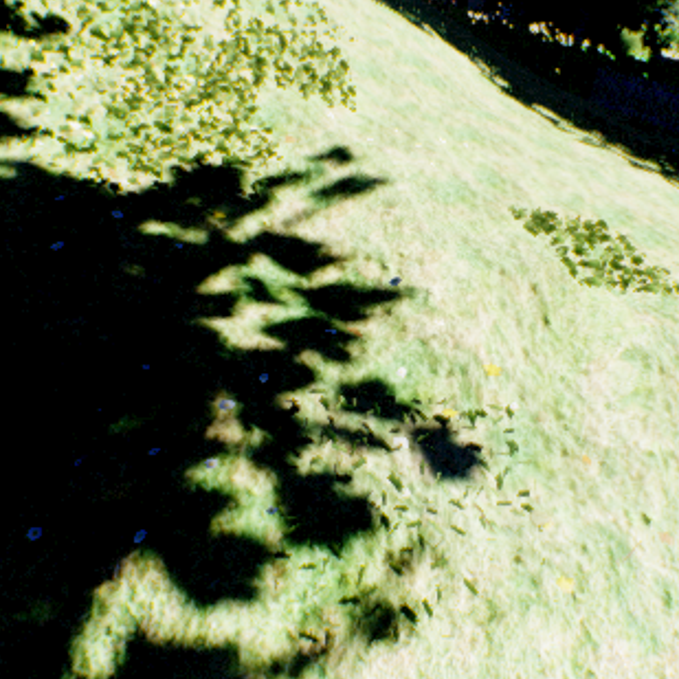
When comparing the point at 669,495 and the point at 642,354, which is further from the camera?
the point at 642,354

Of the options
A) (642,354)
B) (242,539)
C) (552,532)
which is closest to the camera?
(242,539)

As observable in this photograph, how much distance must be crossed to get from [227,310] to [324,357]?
2.53 feet

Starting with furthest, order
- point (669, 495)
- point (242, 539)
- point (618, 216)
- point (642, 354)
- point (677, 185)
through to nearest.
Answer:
point (677, 185), point (618, 216), point (642, 354), point (669, 495), point (242, 539)

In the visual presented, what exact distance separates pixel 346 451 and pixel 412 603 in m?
0.93

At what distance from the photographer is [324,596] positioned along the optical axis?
12.2 ft

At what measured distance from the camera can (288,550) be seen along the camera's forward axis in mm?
3830

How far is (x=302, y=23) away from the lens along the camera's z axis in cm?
899

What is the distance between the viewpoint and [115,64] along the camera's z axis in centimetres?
679

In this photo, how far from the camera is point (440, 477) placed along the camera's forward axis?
4220 mm

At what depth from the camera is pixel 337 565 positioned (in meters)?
3.82

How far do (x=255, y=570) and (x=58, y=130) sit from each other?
4.11 metres

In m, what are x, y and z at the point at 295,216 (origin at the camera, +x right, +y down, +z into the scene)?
(-0.34, -1.04, 5.99)

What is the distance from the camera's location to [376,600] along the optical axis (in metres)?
3.74

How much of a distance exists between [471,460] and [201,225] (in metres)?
2.80

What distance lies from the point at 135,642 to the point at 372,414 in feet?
5.85

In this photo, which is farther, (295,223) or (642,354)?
(295,223)

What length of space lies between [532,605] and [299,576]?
4.14 ft

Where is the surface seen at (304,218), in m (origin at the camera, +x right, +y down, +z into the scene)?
(-0.26, -1.03, 5.99)

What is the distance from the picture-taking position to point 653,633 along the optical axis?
387cm

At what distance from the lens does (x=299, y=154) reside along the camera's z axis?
257 inches

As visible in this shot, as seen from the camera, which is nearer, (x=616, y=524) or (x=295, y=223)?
(x=616, y=524)

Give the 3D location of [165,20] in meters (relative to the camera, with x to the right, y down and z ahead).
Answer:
(-1.71, -3.25, 7.40)
